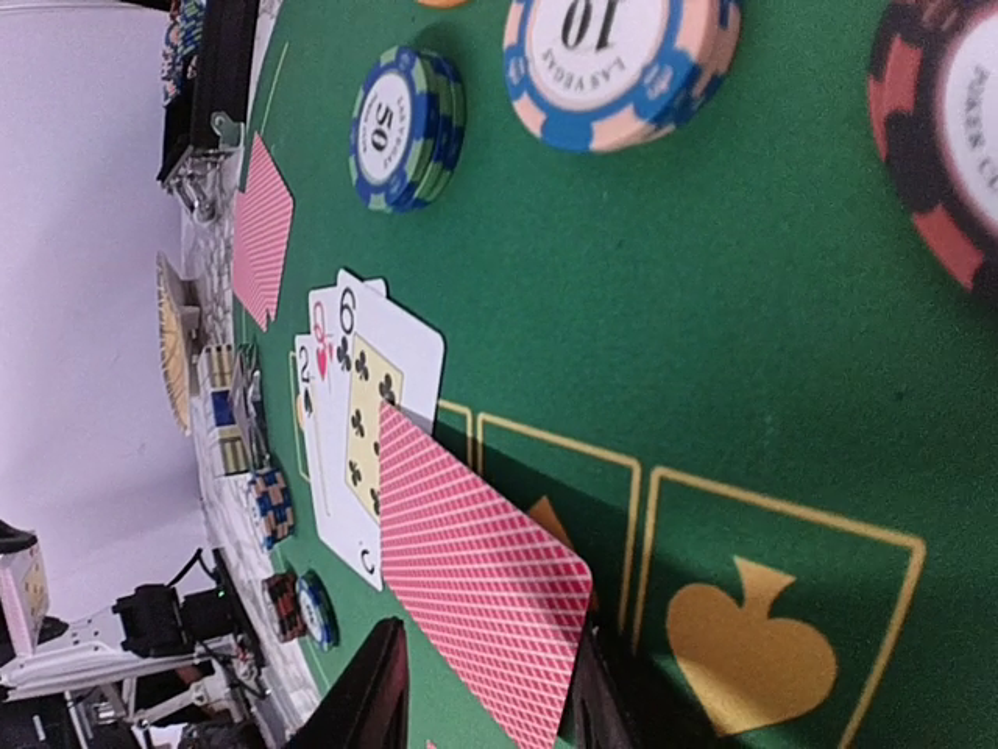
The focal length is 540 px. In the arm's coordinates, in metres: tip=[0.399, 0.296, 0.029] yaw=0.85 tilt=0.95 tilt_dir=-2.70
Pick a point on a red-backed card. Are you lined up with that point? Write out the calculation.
Red-backed card: at (265, 209)
Spot straight below the gripper: (531, 624)
Offset right in the image ≈ -0.191 m
Offset up in the image ≈ 0.111 m
Image right, in the arm's axes = (cos(yaw), sin(yaw)) = (cos(0.85), sin(0.85)) = (0.660, 0.751)
Image up, in the arm's axes = (-sin(yaw), cos(yaw)) = (-0.751, 0.660)
Move = offset right × image right + offset up × image up = -0.191 × (0.660, 0.751) + 0.111 × (-0.751, 0.660) = (-0.209, -0.070) m
New position = tip + move = (0.399, 0.296) + (-0.209, -0.070) = (0.190, 0.226) m
Distance to move = √((-0.209)² + (-0.070)²) = 0.220 m
Lined up (within 0.02 m)? 0.220 ≥ 0.02, so no
